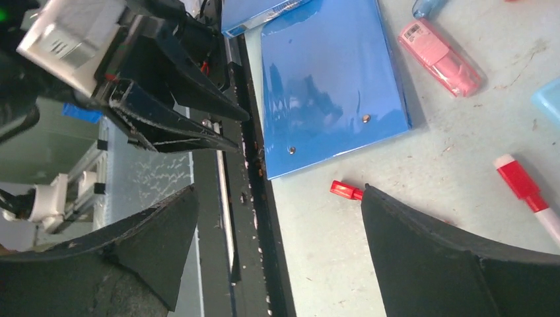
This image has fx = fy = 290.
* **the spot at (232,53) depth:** 17.6 inches
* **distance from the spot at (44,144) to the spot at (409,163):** 70.4 inches
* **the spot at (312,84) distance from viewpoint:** 12.3 inches
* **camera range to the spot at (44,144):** 56.8 inches
